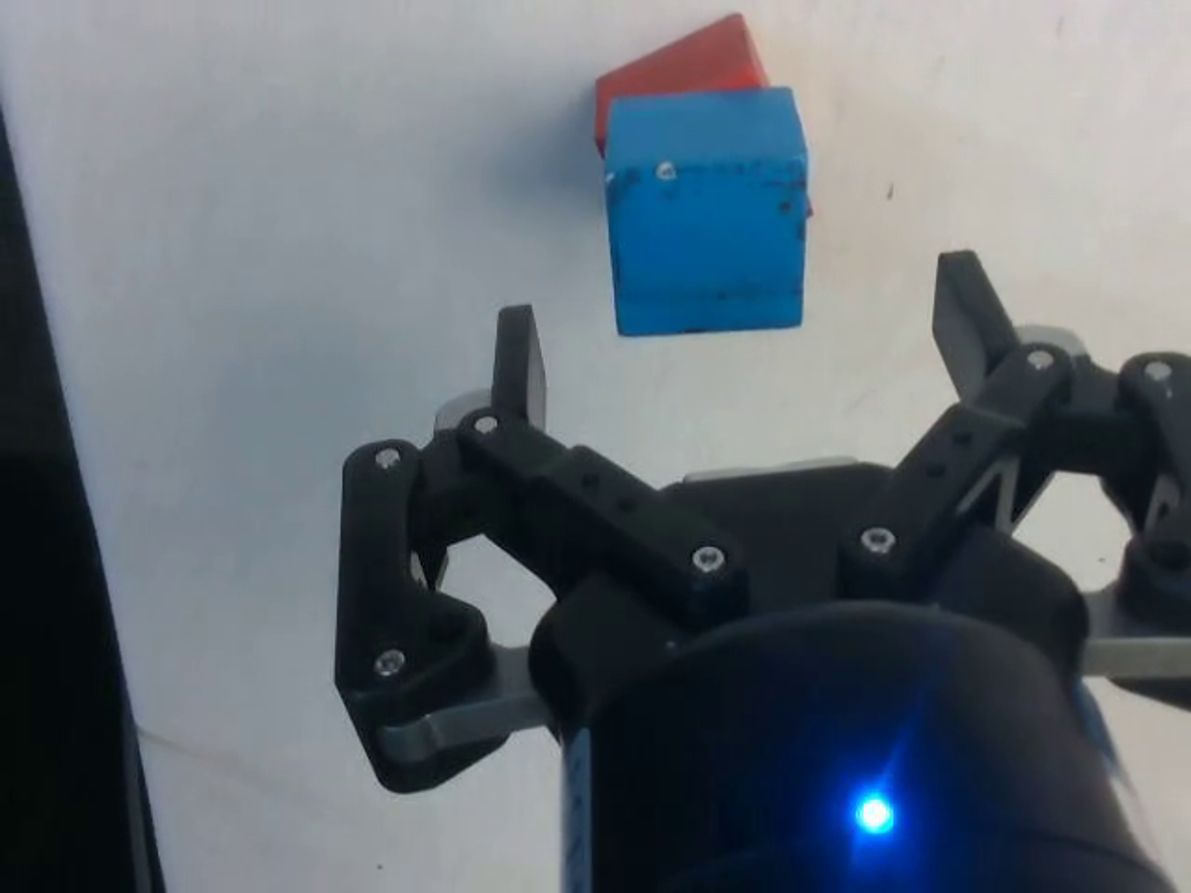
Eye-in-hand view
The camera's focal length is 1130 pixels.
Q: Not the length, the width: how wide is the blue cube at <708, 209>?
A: 1.9in
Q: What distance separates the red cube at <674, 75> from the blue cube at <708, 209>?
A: 2.9in
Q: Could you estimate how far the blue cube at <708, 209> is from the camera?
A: 10.9in
